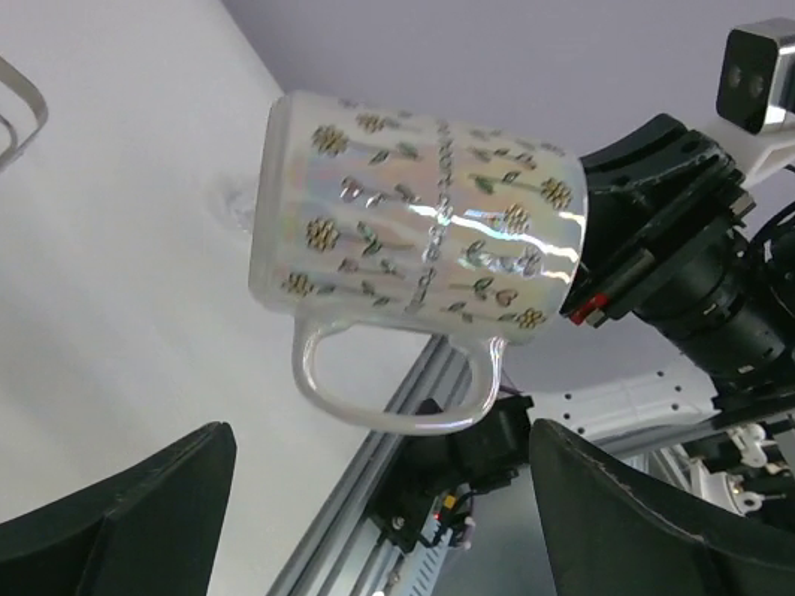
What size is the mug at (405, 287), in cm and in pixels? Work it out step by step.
Actual span ≈ 12.1 cm
Opposite edges: (378, 429), (437, 120)
Span in pixels = sqrt((437 - 378)^2 + (429 - 120)^2) = 315 px
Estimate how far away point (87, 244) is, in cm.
45.7
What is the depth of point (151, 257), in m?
0.500
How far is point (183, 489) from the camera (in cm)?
11.3
